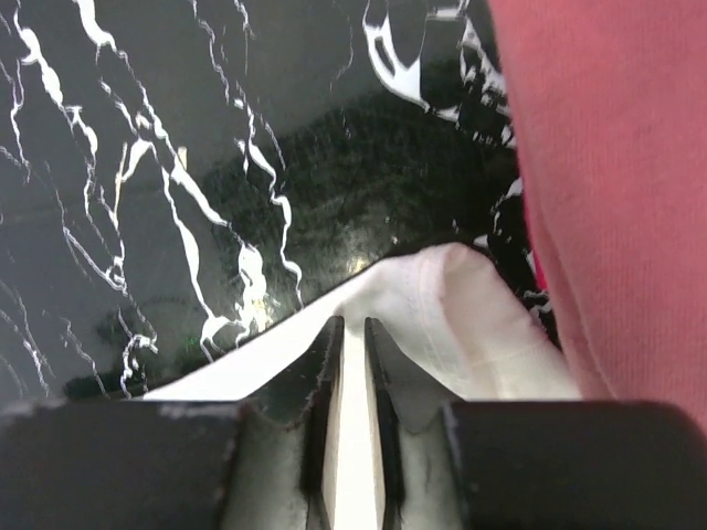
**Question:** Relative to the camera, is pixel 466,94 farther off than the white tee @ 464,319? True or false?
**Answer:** false

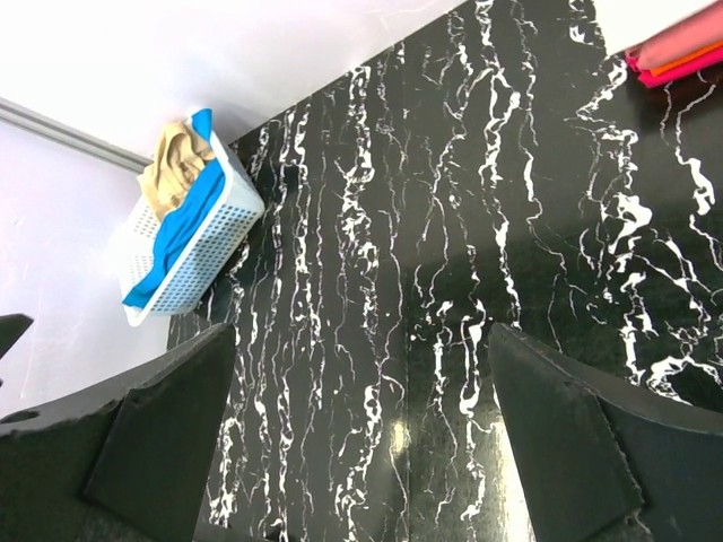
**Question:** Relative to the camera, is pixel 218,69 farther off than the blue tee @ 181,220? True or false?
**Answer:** false

